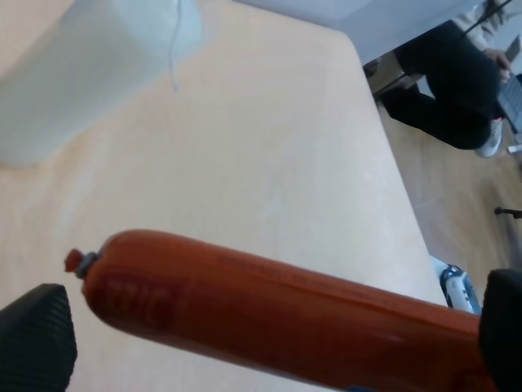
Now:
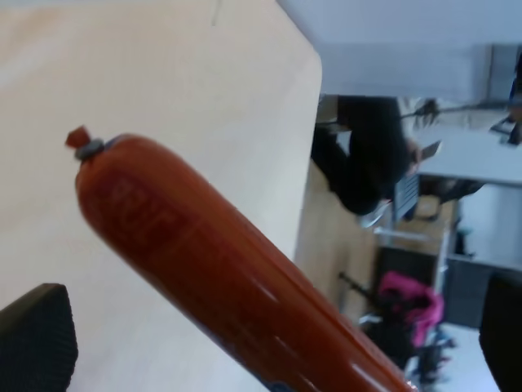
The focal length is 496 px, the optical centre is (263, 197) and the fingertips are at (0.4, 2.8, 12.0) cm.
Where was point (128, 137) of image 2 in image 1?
[111, 239]
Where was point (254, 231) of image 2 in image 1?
[267, 265]
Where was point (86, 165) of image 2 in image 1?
[83, 281]
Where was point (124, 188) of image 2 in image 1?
[114, 288]
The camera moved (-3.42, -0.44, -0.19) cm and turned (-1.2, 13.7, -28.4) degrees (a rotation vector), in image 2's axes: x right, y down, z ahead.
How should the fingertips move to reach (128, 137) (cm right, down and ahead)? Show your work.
Match in image 1: (111, 239)
Lens distortion: small
Without the rotation = (111, 239) rotated by (1.2, -13.7, 28.4) degrees = (-26, 116)
Disparity in x = -26 - 128 = -154 px
Pixels from centre = -26 - 263 = -289 px
Depth = (focal length · move right - pixels from centre · move ahead) / disparity = (496 · (-3.42) - (-289) · (-0.19)) / (-154) = (-1696.32 - 54.91) / (-154) = -1751.23 / (-154) = 11.4 cm
Right of the camera = (x - centre x) · depth / focal length = (128 - 263) · 11.4 / 496 = -3.1 cm
Down from the camera = (y - centre y) · depth / focal length = (137 - 197) · 11.4 / 496 = -1.4 cm
Offset = (right, down, depth) - fingertips = (-3.1, -1.4, 11.4) - (0.4, 2.8, 12.0) = (-3.5, -4.2, -0.6) cm
Between the fingers? no
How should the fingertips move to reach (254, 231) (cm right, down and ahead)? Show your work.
Match in image 1: (267, 265)
Lens distortion: small
Without the rotation = (267, 265) rotated by (1.2, -13.7, 28.4) degrees = (120, 221)
Disparity in x = 120 - 254 = -134 px
Pixels from centre = 120 - 263 = -143 px
Depth = (focal length · move right - pixels from centre · move ahead) / disparity = (496 · (-3.42) - (-143) · (-0.19)) / (-134) = (-1696.32 - 27.17) / (-134) = -1723.49 / (-134) = 12.9 cm
Right of the camera = (x - centre x) · depth / focal length = (254 - 263) · 12.9 / 496 = -0.2 cm
Down from the camera = (y - centre y) · depth / focal length = (231 - 197) · 12.9 / 496 = 0.9 cm
Offset = (right, down, depth) - fingertips = (-0.2, 0.9, 12.9) - (0.4, 2.8, 12.0) = (-0.6, -1.9, 0.9) cm
Between the fingers? no
